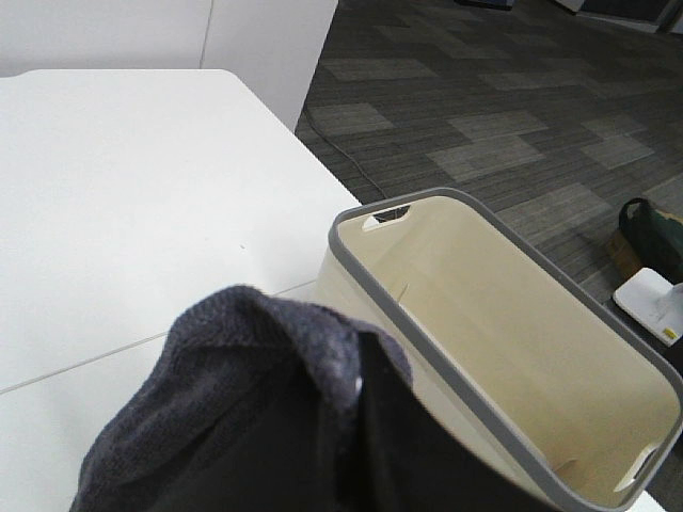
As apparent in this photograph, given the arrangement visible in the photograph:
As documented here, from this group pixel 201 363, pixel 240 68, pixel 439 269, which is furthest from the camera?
pixel 240 68

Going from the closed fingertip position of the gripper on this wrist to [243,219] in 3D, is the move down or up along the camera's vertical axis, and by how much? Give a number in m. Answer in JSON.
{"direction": "up", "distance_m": 0.053}

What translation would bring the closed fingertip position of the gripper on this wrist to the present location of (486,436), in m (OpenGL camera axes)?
(0.122, -0.139, -0.322)

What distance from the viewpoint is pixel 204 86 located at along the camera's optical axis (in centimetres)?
111.2

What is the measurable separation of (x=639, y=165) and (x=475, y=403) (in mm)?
4124

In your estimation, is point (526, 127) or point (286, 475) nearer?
point (286, 475)

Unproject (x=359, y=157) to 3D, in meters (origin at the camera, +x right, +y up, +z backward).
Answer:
(0.101, 0.387, -2.698)

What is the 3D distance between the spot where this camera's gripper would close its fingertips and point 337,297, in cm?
44.0

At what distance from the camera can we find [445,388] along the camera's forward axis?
463mm

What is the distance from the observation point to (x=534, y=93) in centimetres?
439.8

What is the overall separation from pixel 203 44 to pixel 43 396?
86.7cm

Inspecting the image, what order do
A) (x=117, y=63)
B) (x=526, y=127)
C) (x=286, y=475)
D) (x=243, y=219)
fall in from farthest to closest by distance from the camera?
1. (x=526, y=127)
2. (x=117, y=63)
3. (x=243, y=219)
4. (x=286, y=475)

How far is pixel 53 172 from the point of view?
0.769 m

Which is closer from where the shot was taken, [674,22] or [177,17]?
[177,17]

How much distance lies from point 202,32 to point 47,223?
0.629 m

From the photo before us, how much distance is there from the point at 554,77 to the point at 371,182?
129.31 inches

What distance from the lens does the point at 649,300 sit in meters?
2.359

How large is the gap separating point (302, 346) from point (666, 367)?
0.579 m

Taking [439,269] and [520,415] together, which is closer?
[520,415]

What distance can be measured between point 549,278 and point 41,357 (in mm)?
574

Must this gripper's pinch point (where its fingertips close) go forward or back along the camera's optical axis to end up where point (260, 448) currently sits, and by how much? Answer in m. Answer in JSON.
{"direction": "back", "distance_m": 0.047}

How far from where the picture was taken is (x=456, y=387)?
1.494 feet

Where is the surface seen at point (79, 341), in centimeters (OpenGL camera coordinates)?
(-28.7, -12.1, -58.7)

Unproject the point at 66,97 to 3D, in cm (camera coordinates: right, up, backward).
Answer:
(-46.9, 23.2, -91.4)

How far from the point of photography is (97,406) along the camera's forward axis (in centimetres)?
54.2

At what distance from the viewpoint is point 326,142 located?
8.820 ft

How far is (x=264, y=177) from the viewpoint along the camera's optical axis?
94.1 centimetres
